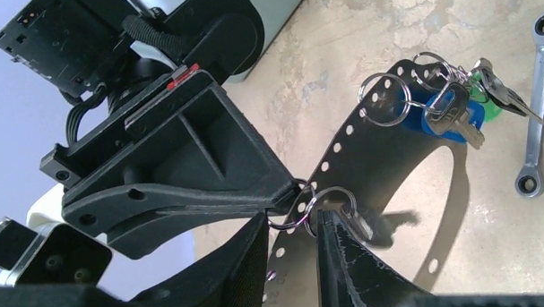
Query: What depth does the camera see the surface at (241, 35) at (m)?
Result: 0.262
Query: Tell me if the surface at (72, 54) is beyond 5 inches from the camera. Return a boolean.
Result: true
